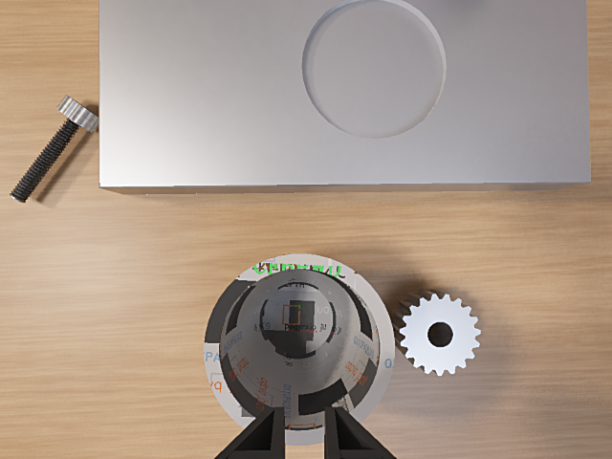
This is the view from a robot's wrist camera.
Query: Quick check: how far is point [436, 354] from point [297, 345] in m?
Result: 0.049 metres
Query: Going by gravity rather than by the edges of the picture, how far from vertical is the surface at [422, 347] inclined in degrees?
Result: 90 deg
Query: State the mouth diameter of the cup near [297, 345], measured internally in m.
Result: 0.042 metres
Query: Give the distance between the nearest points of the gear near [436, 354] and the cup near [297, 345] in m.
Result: 0.012 metres
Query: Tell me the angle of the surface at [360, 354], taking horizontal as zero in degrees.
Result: 83 deg
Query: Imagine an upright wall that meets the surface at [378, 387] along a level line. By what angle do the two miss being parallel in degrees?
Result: 89 deg
